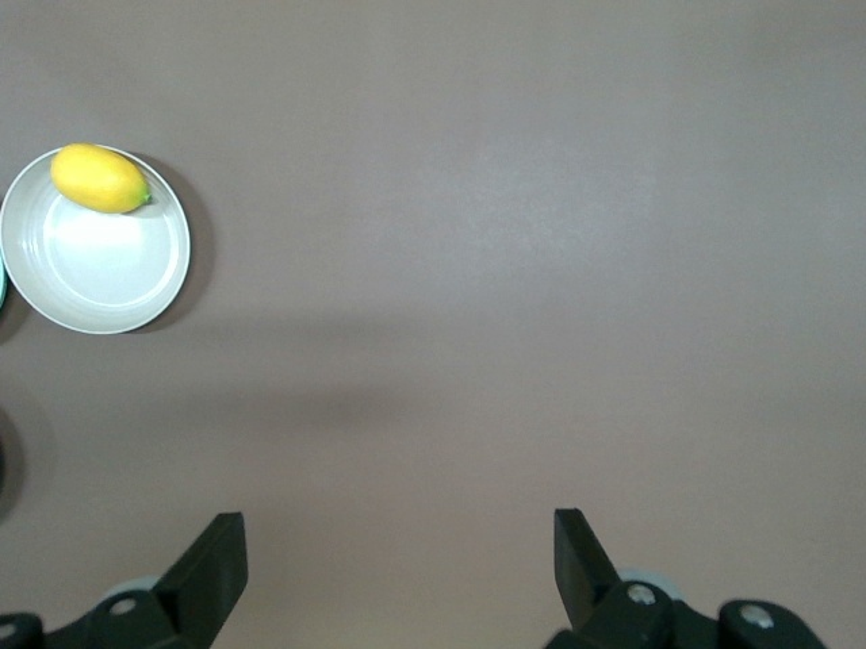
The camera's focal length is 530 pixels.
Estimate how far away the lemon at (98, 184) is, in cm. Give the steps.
Actual size ≈ 6.2 cm
Edge pixels: (91, 209), (110, 150)
Apparent size = √((110 − 91)² + (209 − 150)²) = 62 px
Distance = focal length × actual size ÷ apparent size = 530 × 6.2 ÷ 62 = 53.0 cm
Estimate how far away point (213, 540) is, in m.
0.129
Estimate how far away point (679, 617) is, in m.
0.100
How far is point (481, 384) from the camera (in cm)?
59.3
